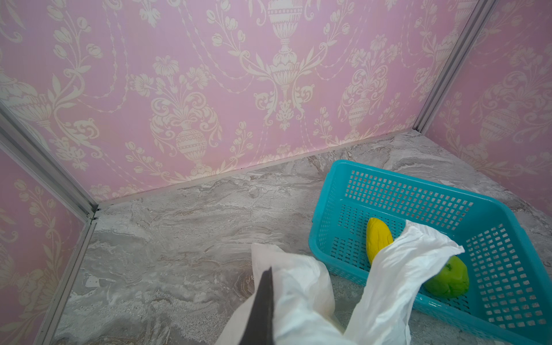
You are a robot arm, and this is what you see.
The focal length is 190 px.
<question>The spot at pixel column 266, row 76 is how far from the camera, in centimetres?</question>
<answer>51.6 cm</answer>
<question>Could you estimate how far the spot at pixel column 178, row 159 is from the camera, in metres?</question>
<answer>0.579 m</answer>
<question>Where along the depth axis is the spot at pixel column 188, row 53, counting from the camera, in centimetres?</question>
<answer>43.1 cm</answer>
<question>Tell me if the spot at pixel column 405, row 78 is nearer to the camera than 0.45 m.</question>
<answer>No</answer>
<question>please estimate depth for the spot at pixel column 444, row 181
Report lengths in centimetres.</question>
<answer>59.4 cm</answer>
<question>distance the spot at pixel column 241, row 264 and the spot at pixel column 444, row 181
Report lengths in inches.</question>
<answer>25.2 in</answer>
